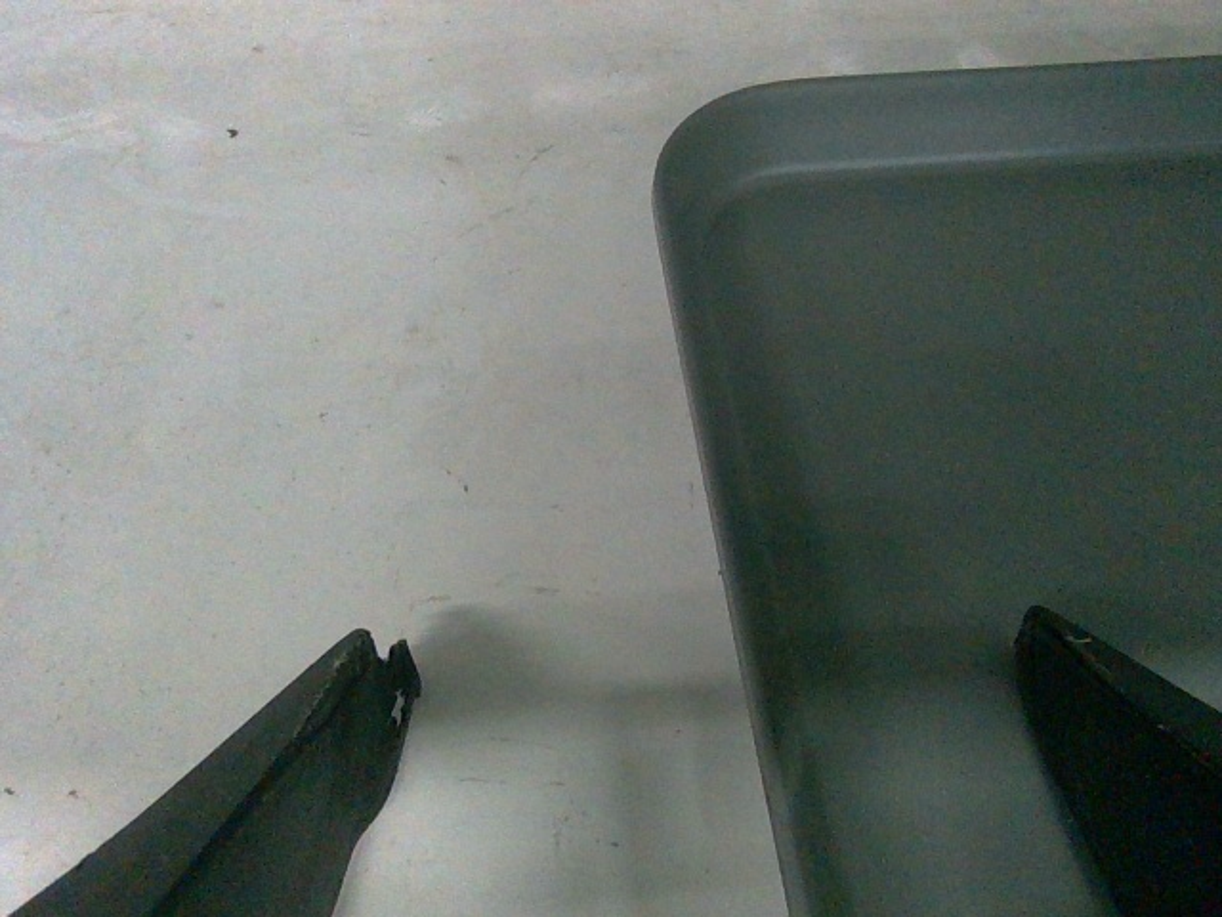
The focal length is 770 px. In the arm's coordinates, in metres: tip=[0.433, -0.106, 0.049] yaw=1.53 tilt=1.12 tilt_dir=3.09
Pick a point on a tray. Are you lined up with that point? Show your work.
Tray: pixel (955, 383)
Spot straight below the gripper: (689, 663)
Gap right in the picture ≈ 0.048 m
Gap up in the picture ≈ 0.048 m
Picture right, in the arm's axes = (cos(yaw), sin(yaw)) = (cos(1.53), sin(1.53)) = (0.041, 0.999)
Picture up, in the arm's axes = (-sin(yaw), cos(yaw)) = (-0.999, 0.041)
Move = gap right × picture right + gap up × picture up = 0.048 × (0.041, 0.999) + 0.048 × (-0.999, 0.041) = (-0.046, 0.050) m
Target = tip + move = (0.433, -0.106) + (-0.046, 0.050) = (0.387, -0.056) m
Length of the move = √((-0.046)² + 0.050²) = 0.068 m
Lined up (within 0.02 m)? 0.068 ≥ 0.02, so no
